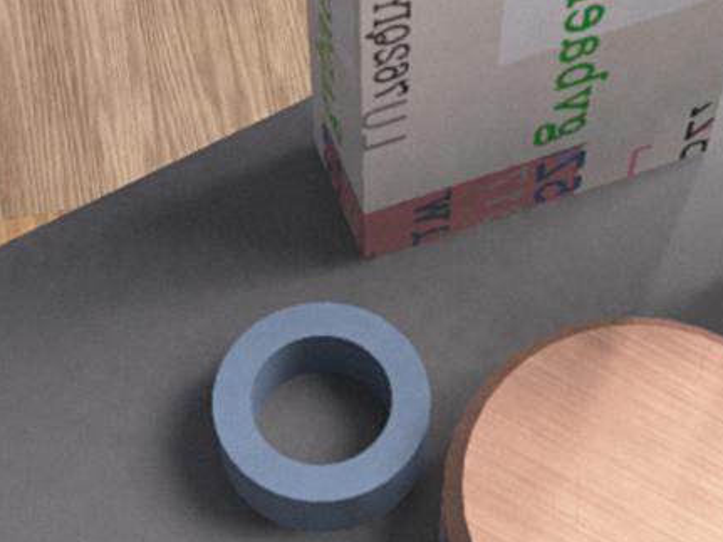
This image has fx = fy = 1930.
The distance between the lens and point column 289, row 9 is 205.2 cm.
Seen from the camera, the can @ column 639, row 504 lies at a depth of 40.2 cm.
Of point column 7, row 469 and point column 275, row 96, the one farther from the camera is point column 275, row 96.
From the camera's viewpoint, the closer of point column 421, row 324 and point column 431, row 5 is point column 431, row 5.
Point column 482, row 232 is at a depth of 47.4 cm.
